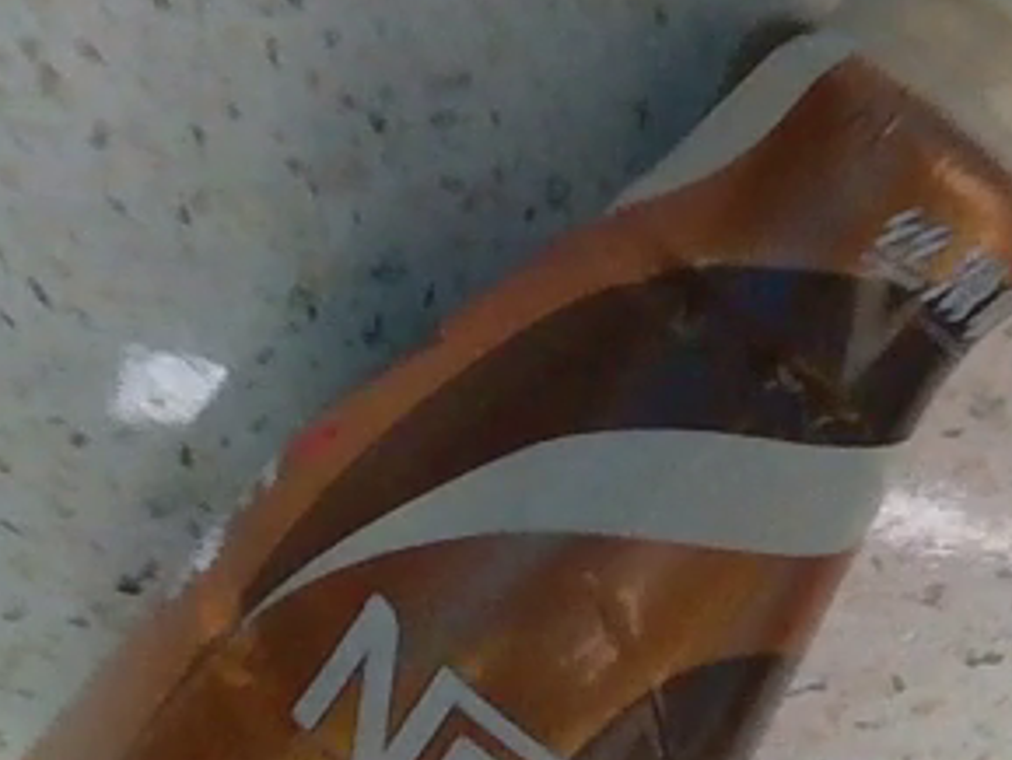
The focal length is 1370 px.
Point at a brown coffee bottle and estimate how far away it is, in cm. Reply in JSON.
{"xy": [590, 625], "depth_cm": 11.1}
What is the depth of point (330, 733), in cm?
11.2
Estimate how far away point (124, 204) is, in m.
0.15
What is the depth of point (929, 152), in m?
0.12
